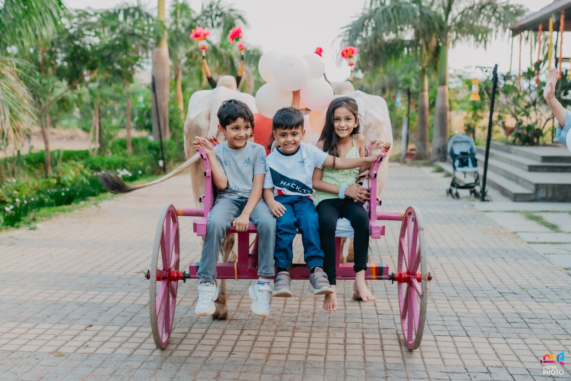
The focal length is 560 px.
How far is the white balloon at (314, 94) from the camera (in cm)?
486.7
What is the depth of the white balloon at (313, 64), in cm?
520.7
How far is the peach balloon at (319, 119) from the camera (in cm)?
502.0
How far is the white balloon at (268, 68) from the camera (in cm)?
514.8
